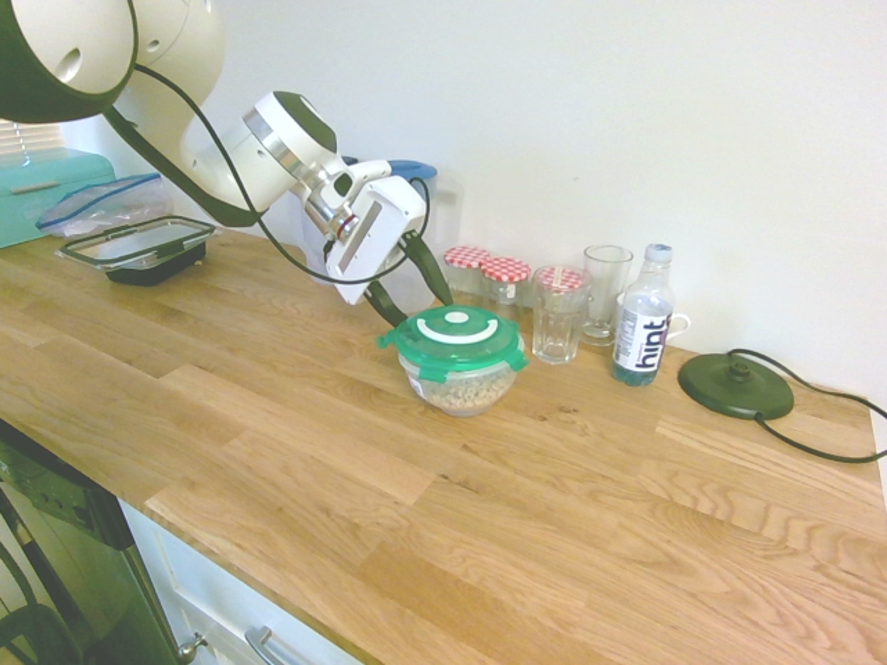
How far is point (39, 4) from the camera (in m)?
0.23
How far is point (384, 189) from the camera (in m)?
0.64
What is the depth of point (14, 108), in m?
0.26
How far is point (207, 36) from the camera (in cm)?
41.5
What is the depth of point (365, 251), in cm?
71.0
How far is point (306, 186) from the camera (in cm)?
69.2
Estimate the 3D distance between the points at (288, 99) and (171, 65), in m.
0.22
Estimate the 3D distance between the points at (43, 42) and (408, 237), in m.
0.45
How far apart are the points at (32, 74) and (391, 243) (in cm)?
44.9
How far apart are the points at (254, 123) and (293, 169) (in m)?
0.06
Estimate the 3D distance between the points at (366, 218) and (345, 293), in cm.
12.7
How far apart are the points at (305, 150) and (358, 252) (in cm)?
14.8
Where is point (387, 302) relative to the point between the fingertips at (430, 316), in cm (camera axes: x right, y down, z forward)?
-5.9, -2.0, 3.0
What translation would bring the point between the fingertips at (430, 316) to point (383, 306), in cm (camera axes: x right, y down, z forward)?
-6.5, -1.4, 3.3
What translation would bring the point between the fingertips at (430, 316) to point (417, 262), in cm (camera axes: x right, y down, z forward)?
-1.4, -6.6, -3.9
